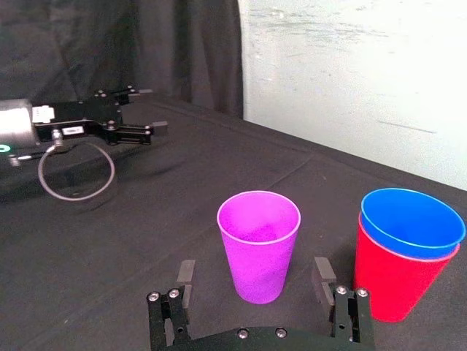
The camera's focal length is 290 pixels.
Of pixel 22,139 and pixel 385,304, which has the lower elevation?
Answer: Pixel 385,304.
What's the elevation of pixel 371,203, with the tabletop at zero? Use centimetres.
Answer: 8.4 centimetres.
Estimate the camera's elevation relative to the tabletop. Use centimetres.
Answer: 22.4 centimetres.
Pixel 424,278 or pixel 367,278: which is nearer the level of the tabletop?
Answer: Pixel 367,278.
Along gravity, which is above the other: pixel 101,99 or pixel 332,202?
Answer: Pixel 101,99.
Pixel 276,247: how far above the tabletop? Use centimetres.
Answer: 7.6 centimetres.
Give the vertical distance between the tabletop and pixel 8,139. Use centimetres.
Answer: 10.3 centimetres.
